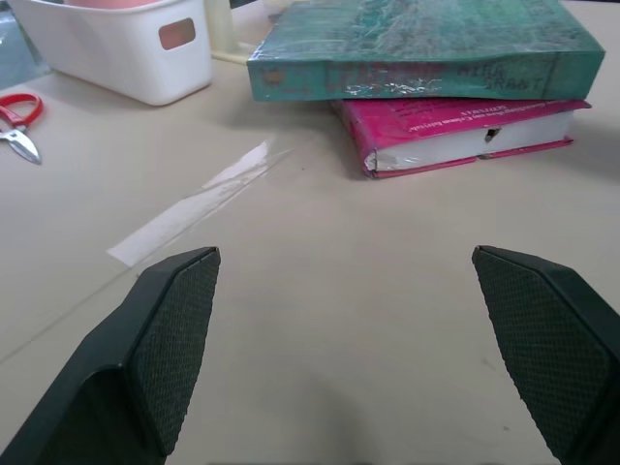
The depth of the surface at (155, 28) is 12.3 in.
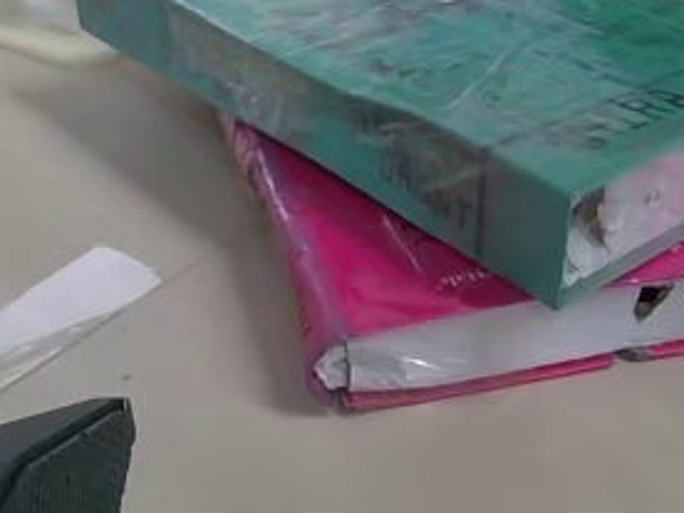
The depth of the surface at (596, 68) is 10.9 in.
